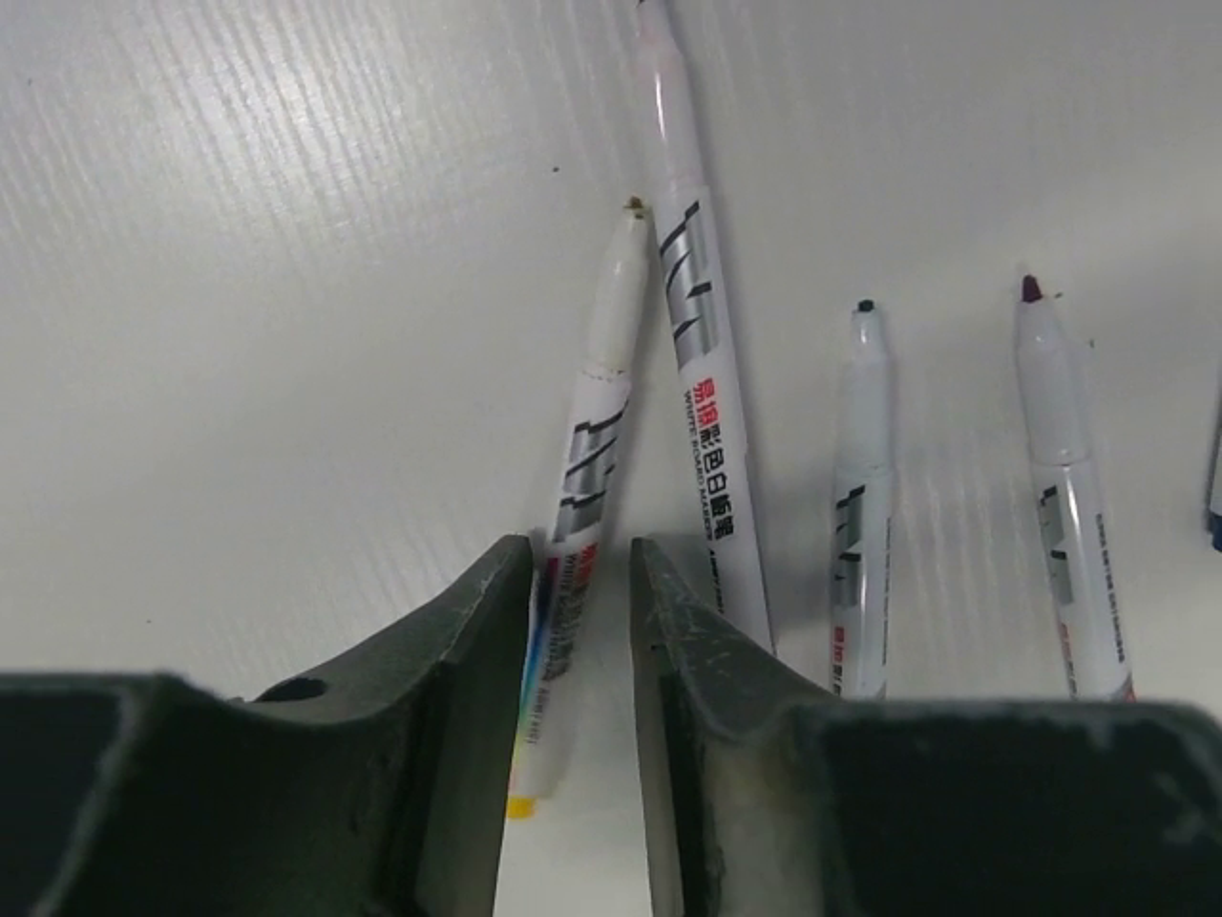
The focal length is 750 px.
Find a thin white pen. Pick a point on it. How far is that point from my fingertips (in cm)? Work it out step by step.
Where the fingertips would meet: pixel (615, 558), depth ≈ 14.9 cm
Thin white pen: pixel (863, 440), depth ≈ 13.6 cm
Forward = object depth - fingertip depth = 13.6 - 14.9 = -1.3 cm
Right of the fingertips ≈ 4.5 cm
Down from the fingertips ≈ -2.3 cm
Total distance = √(forward² + right² + down²) = √((-1.3)² + 4.5² + (-2.3)²) = 5.2 cm
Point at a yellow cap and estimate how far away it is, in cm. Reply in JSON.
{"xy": [524, 810], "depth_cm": 16.9}
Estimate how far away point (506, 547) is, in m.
0.140
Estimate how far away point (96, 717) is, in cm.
3.7
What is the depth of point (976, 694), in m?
0.151
